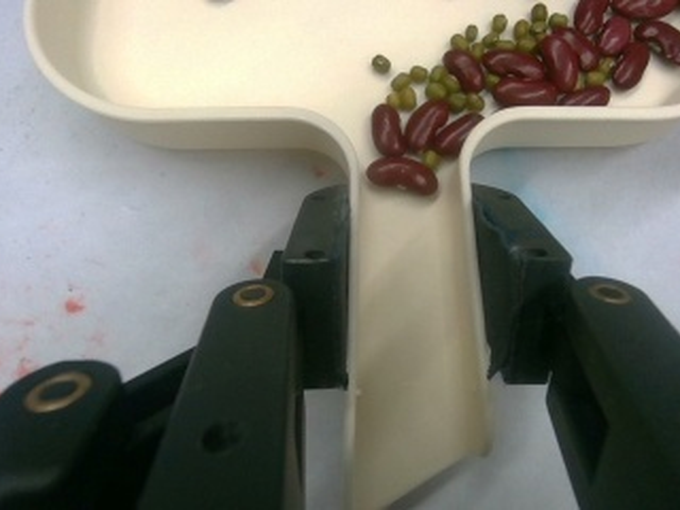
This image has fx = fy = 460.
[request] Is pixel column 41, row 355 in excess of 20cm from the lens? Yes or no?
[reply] No
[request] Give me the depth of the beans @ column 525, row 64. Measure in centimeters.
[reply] Approximately 10.4cm
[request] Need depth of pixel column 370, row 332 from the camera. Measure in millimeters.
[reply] Approximately 95mm
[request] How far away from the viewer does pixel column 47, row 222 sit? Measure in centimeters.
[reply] Approximately 12.5cm
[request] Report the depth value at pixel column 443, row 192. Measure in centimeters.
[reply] Approximately 10.2cm
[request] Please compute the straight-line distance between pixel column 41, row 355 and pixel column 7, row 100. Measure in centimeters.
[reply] Approximately 7.1cm
